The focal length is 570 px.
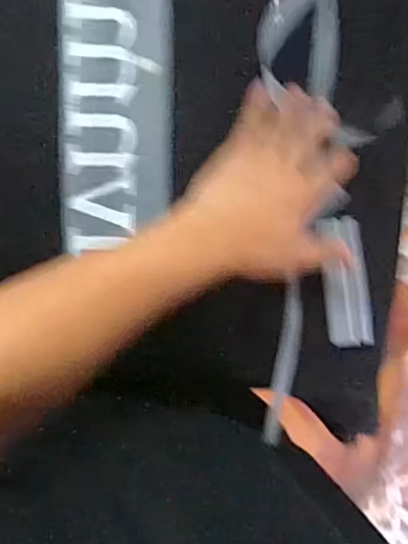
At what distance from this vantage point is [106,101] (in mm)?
473

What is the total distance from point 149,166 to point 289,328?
17.9cm

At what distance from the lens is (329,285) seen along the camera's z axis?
50.1 centimetres

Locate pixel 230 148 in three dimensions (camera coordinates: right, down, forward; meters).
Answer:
(0.021, -0.100, 0.460)

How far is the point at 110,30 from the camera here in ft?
1.56

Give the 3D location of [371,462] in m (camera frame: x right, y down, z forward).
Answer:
(0.427, 0.485, 1.478)

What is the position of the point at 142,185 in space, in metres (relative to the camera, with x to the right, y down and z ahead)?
(-0.052, -0.073, 0.475)

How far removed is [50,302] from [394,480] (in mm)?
1356

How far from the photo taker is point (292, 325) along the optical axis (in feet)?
1.56

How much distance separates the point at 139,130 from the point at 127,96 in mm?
30

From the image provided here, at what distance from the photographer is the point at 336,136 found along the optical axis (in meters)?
0.50

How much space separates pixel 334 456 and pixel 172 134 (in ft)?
3.71

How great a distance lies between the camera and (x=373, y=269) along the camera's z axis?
505mm

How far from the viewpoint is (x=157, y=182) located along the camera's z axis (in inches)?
18.79

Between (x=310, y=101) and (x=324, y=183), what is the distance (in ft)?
0.24

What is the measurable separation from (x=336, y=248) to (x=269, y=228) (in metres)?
0.11

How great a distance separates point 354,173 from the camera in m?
0.50

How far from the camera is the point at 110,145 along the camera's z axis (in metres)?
0.47
